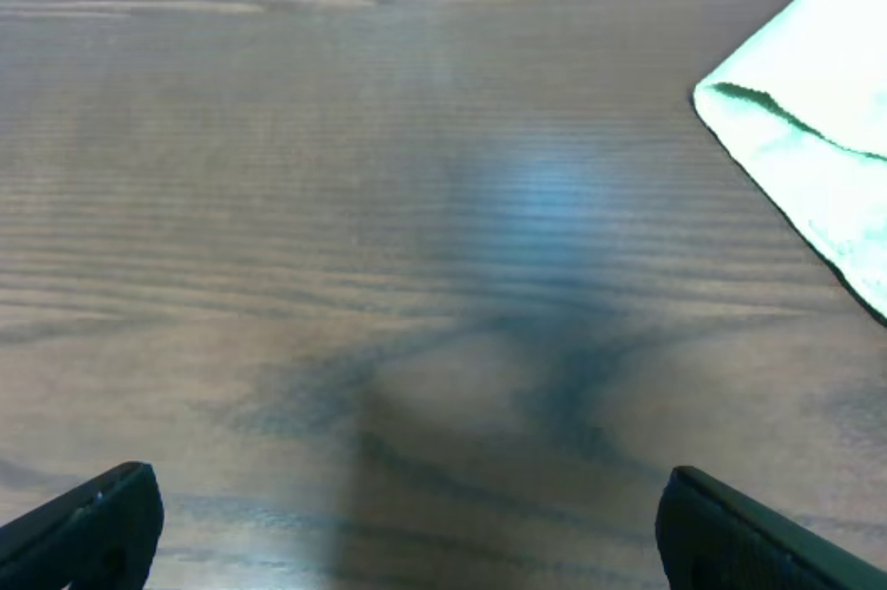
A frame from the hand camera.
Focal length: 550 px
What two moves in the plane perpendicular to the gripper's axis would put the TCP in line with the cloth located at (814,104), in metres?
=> right 0.179 meters and up 0.046 meters
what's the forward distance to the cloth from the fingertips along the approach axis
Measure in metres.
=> 0.178 meters
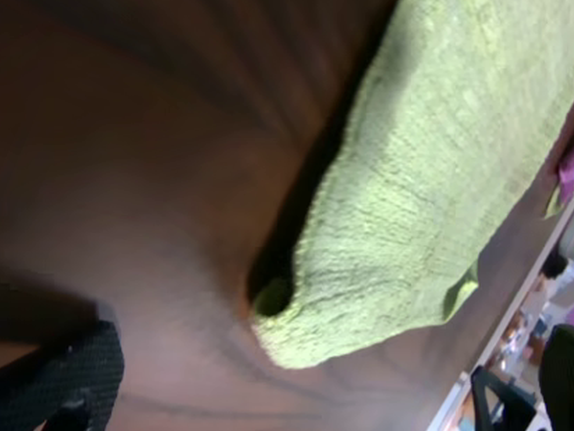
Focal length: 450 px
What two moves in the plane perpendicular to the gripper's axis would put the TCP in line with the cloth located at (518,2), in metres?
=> right 0.082 meters and up 0.058 meters
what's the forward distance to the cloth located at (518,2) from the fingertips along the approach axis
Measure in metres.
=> 0.134 meters
